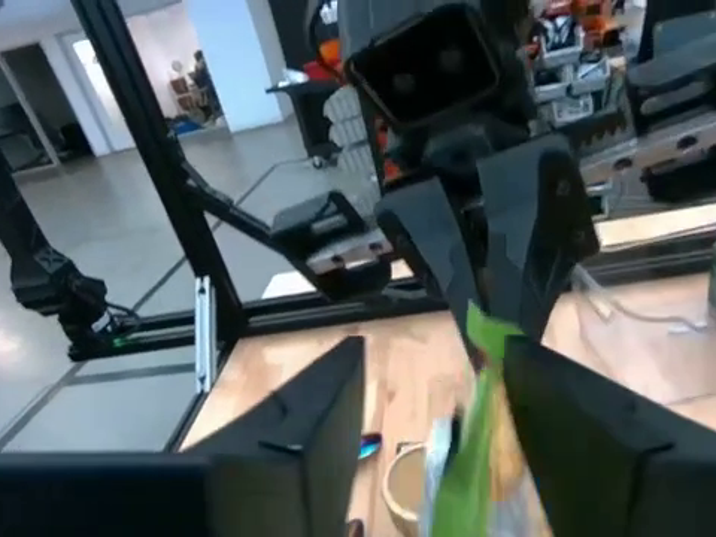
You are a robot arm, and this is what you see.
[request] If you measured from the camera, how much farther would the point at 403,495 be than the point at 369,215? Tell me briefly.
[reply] It's 75 mm deeper.
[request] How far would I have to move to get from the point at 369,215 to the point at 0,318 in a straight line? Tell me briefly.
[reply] My estimate is 3866 mm.
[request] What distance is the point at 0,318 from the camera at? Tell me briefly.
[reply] The camera is 3273 mm from the point at 0,318.
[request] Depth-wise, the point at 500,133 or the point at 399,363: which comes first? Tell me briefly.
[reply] The nearer one is the point at 500,133.
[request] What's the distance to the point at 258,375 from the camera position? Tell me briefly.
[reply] 624 mm, roughly.
